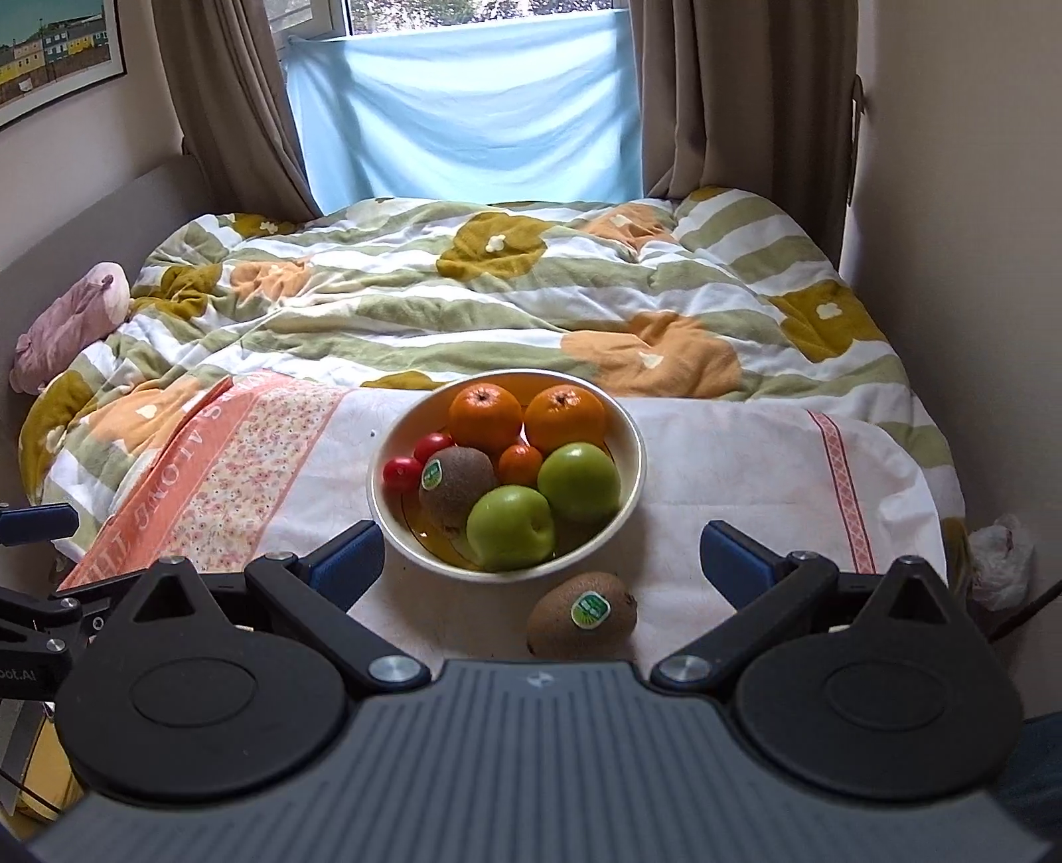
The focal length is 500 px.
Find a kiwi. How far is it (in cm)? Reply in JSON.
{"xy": [584, 619], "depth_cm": 25.0}
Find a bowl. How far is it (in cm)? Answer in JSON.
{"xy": [425, 417], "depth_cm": 40.0}
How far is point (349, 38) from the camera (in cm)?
117.8
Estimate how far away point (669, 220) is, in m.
1.17
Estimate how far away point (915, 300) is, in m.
0.85
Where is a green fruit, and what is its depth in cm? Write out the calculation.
Position in the image: (510, 522)
Edge pixels: (466, 534), (553, 521)
Size in pixels = sqrt((553 - 466)^2 + (534 - 521)^2) = 88 px
Real size ≈ 5.4 cm
Distance from the camera = focal length * real size / size in pixels = 500 * 5.4 / 88 = 30.7 cm
